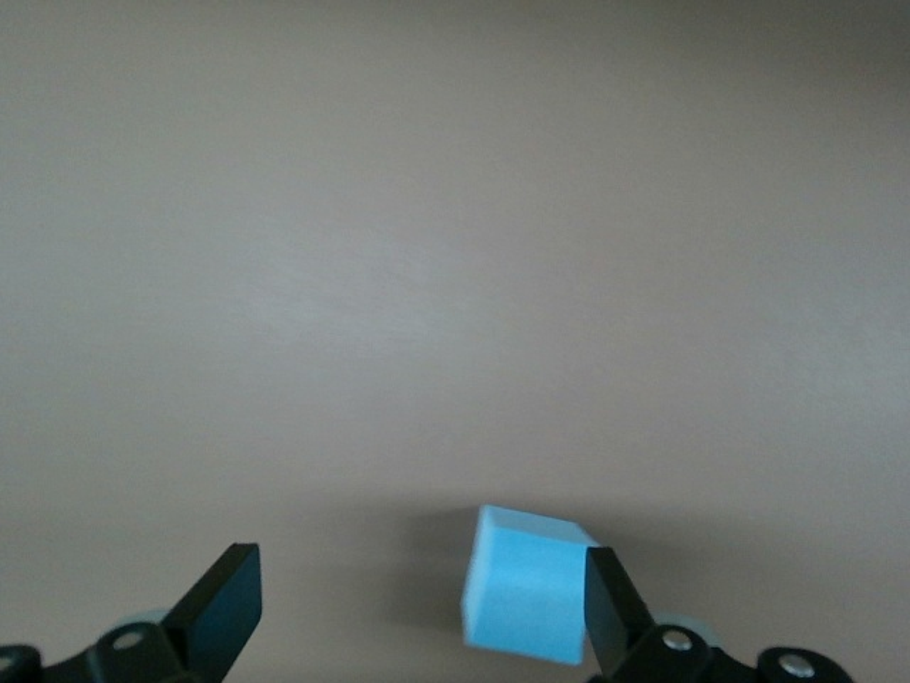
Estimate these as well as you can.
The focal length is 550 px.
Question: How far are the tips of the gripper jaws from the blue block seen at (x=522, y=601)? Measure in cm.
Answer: 15.6 centimetres

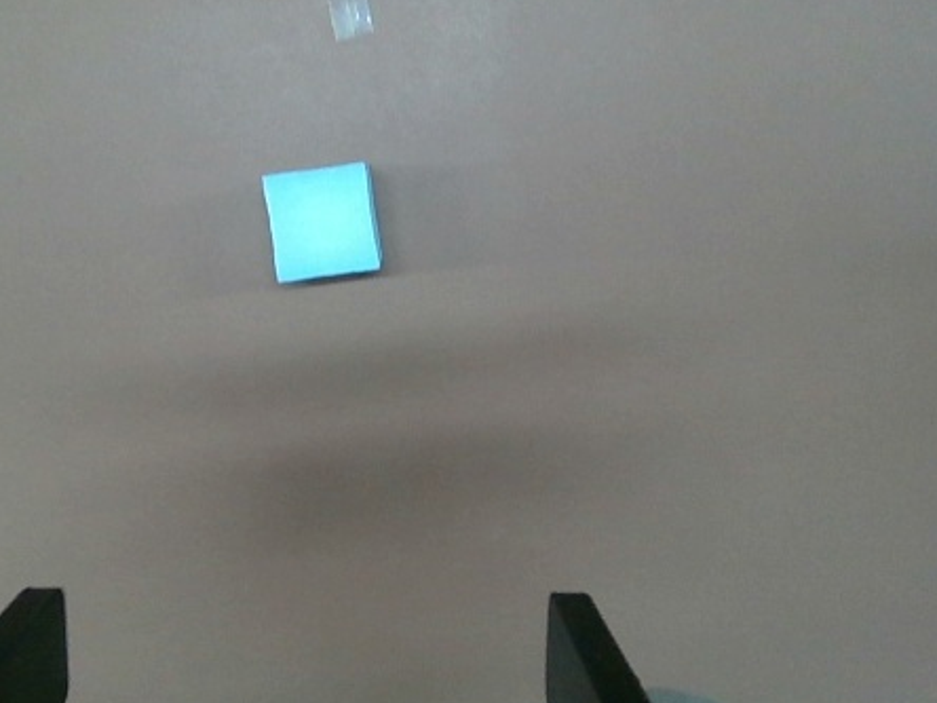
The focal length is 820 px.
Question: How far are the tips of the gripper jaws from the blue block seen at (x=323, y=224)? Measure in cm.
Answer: 31.3 centimetres

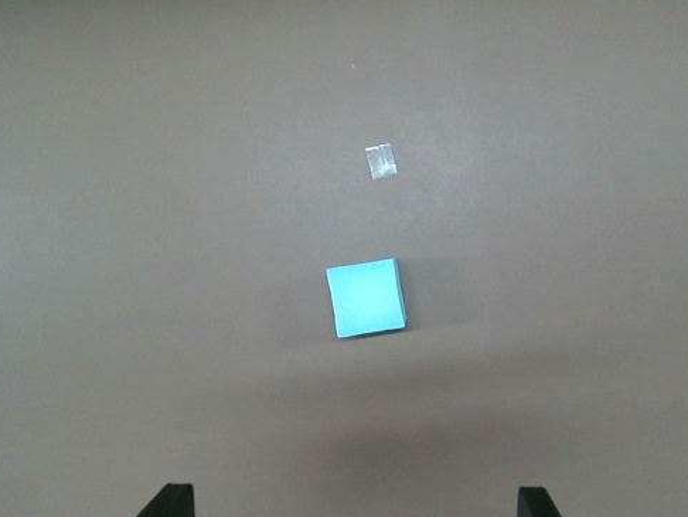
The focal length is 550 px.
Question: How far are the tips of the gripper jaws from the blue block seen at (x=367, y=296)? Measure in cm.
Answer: 31.6 centimetres

